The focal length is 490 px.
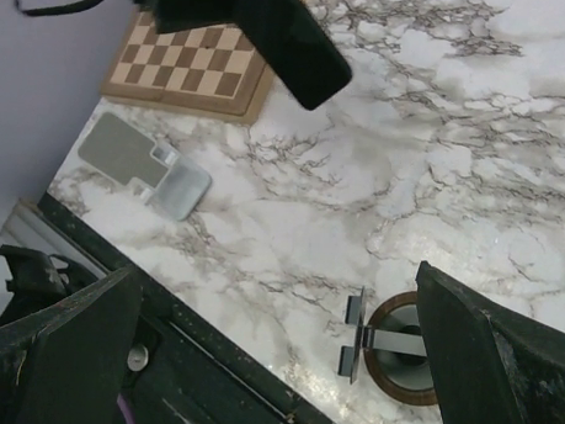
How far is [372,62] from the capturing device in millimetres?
522

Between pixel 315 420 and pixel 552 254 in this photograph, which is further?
pixel 315 420

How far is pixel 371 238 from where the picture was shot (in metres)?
0.459

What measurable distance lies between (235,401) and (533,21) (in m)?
0.464

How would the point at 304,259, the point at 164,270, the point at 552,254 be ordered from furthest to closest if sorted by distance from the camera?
1. the point at 164,270
2. the point at 304,259
3. the point at 552,254

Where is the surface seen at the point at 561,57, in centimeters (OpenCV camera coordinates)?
(25.1, -13.9, 42.4)

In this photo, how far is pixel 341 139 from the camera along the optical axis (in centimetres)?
51.0

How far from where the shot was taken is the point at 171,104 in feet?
2.050

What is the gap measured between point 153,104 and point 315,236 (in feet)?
1.040

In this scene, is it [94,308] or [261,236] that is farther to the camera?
[261,236]

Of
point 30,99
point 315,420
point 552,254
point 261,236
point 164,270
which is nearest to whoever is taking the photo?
point 552,254

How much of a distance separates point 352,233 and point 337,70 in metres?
0.154

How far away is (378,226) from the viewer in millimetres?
459

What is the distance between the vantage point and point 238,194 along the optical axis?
556mm

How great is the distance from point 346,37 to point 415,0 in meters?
0.083

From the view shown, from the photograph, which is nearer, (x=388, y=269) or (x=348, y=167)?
(x=388, y=269)

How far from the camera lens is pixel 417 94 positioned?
483 mm

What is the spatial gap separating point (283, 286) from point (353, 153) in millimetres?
154

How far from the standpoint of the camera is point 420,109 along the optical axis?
476mm

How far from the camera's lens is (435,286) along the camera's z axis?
0.418 feet

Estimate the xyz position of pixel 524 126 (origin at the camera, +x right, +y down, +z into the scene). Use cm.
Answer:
(21.5, -7.6, 42.0)

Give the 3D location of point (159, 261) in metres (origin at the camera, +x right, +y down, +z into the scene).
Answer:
(-0.147, 0.060, 0.582)

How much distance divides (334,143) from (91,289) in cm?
41.3
